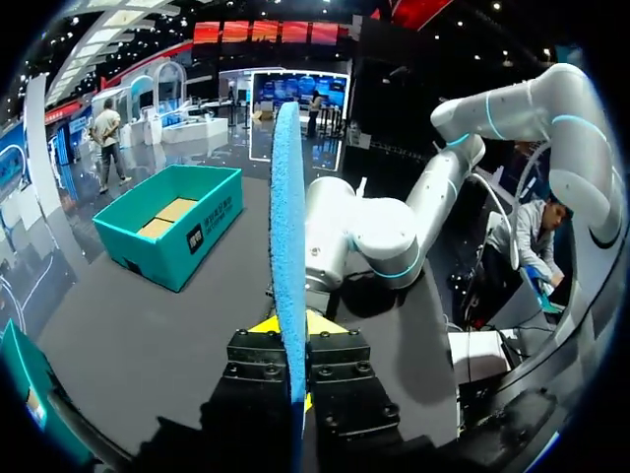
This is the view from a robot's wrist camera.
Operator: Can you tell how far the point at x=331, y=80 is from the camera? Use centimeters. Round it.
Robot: 442cm
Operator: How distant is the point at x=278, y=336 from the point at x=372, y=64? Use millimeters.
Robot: 2400mm
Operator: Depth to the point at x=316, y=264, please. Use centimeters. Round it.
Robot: 29cm
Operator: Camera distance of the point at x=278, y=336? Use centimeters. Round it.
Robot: 9cm
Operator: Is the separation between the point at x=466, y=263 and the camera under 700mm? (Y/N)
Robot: N
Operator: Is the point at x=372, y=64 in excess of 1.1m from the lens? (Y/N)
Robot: Y
